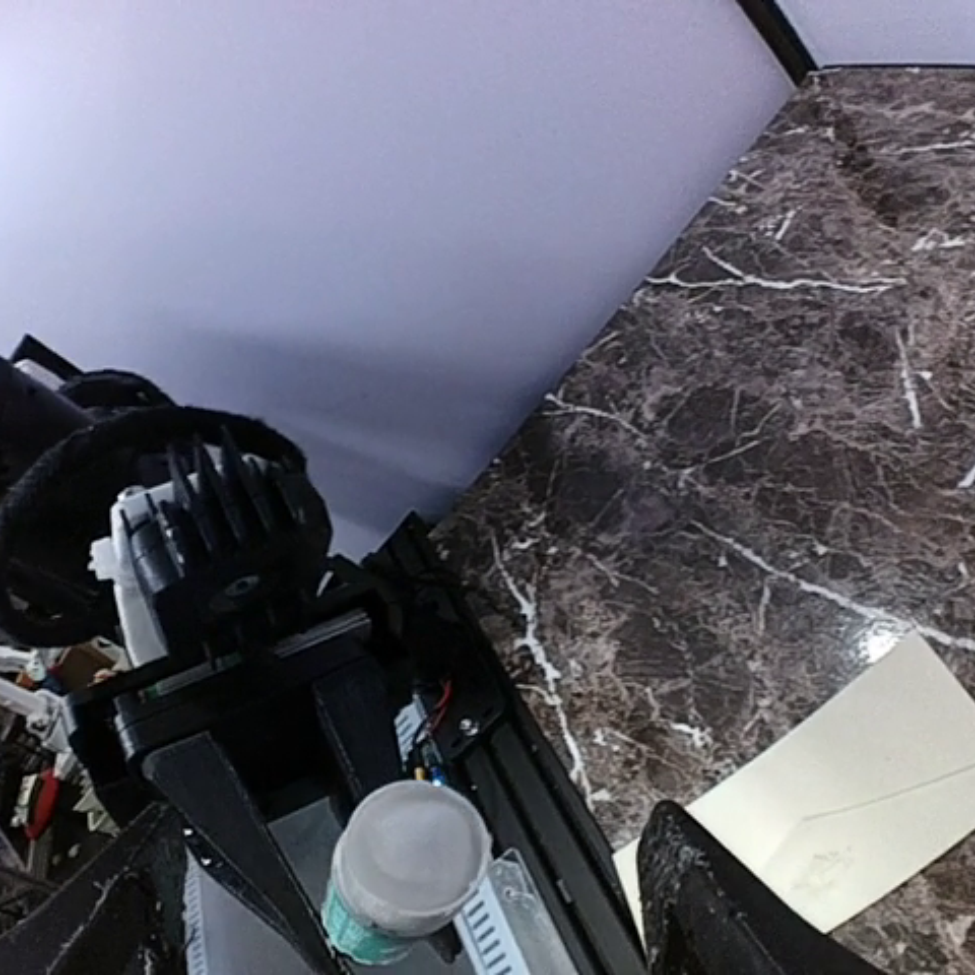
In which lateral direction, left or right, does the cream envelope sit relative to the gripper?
right
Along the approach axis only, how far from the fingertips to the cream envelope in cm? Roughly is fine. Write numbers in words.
twelve centimetres
